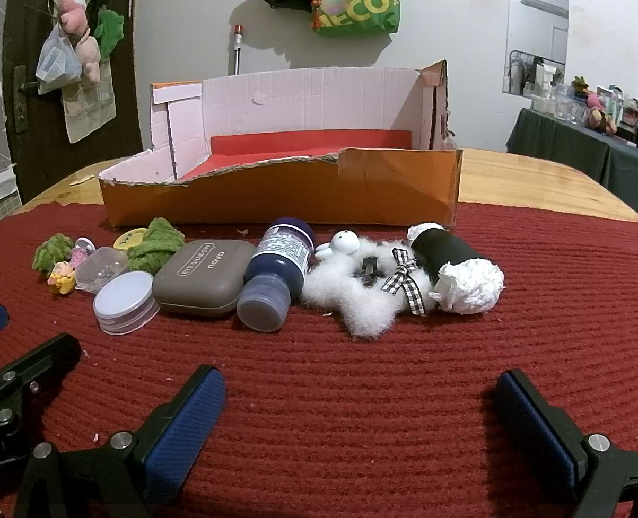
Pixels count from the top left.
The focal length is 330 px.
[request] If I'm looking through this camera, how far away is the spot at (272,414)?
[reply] 10.0cm
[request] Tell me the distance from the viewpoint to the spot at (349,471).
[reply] 8.1cm
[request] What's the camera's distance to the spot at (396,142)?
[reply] 35.7cm
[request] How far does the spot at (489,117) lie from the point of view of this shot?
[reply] 108.7cm
